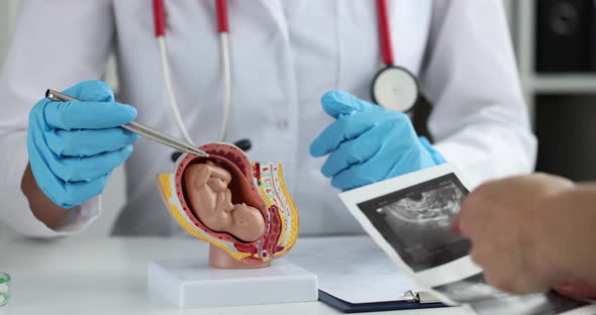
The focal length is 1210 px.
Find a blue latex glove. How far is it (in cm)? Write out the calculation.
Pixel: (369, 142)
Opposite edges: (322, 131), (443, 162)
Span in pixels = sqrt((443 - 322)^2 + (162 - 131)^2) = 125 px
Physical span: about 10.6 cm
Distance from the camera = focal length * physical span / span in pixels = 1210 * 10.6 / 125 = 102.6 cm
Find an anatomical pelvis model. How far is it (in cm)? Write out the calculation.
Pixel: (232, 206)
Opposite edges: (175, 166), (291, 247)
Span in pixels = sqrt((291 - 175)^2 + (247 - 166)^2) = 141 px
Physical span: about 10.6 cm
Distance from the camera = focal length * physical span / span in pixels = 1210 * 10.6 / 141 = 91.0 cm
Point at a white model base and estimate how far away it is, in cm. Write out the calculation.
Pixel: (228, 284)
Opposite edges: (147, 282), (317, 288)
Span in pixels = sqrt((317 - 147)^2 + (288 - 282)^2) = 170 px
Physical span: about 11.9 cm
Distance from the camera = focal length * physical span / span in pixels = 1210 * 11.9 / 170 = 84.7 cm
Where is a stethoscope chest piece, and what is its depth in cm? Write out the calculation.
Pixel: (395, 89)
Opposite edges: (375, 76), (416, 101)
Span in pixels = sqrt((416 - 375)^2 + (101 - 76)^2) = 48 px
Physical span: about 4.7 cm
Distance from the camera = focal length * physical span / span in pixels = 1210 * 4.7 / 48 = 118.5 cm
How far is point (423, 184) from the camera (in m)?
0.883
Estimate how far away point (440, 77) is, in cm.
129.9
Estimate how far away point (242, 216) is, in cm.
90.1
